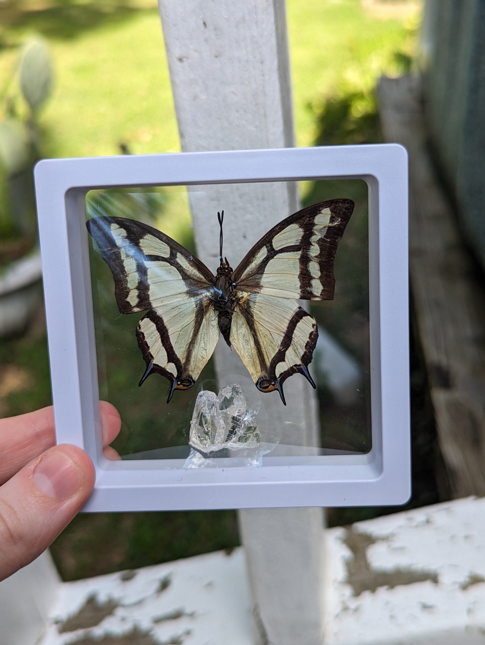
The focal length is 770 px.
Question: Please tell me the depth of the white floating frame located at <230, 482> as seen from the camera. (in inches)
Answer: 9 inches

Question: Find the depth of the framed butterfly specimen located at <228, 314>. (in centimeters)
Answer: 23 centimeters

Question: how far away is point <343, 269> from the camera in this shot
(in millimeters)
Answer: 230 millimeters

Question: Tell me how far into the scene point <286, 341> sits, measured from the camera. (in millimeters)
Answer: 231 millimeters

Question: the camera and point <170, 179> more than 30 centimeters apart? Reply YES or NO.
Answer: NO

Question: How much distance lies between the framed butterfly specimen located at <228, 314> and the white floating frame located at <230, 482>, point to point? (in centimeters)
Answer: 5 centimeters

